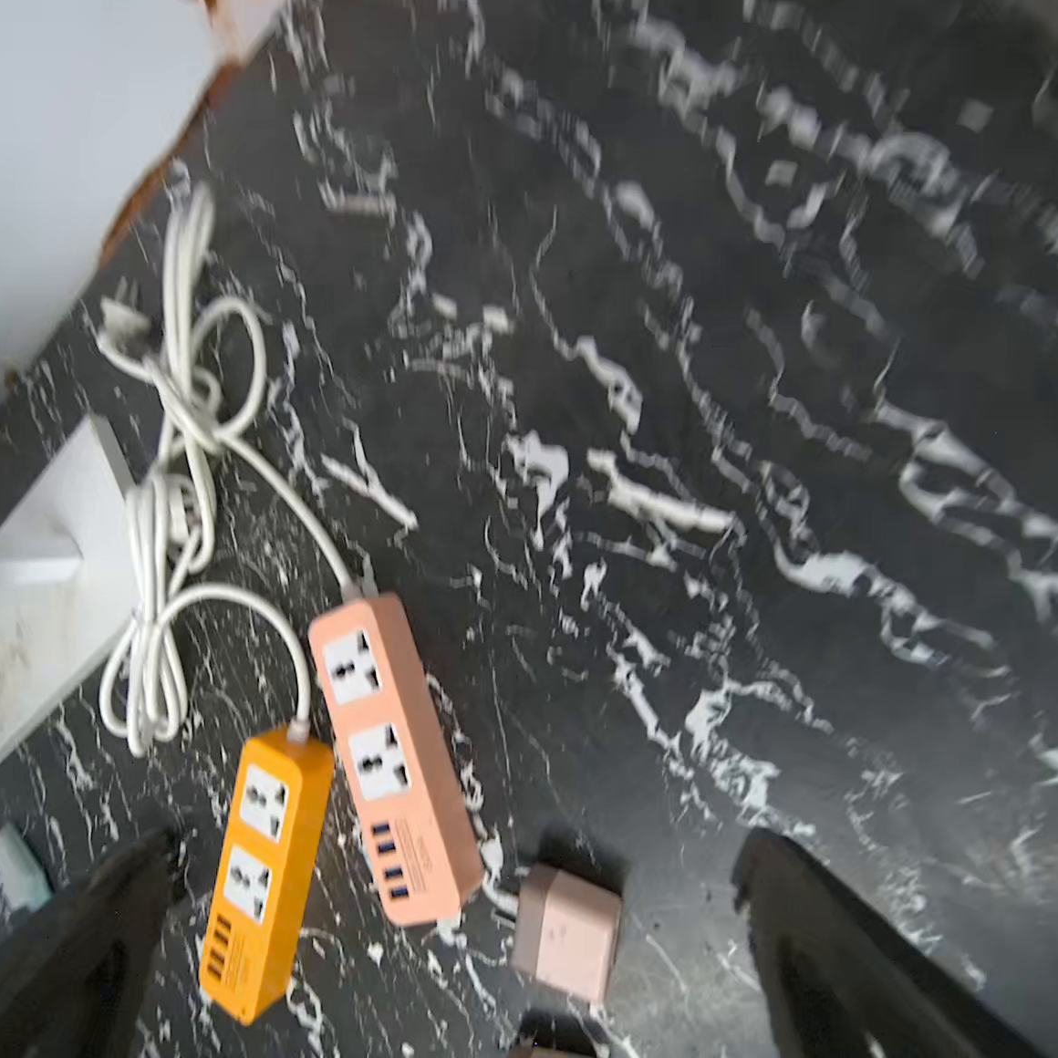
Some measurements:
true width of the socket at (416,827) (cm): 5.6
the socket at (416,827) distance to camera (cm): 31.9
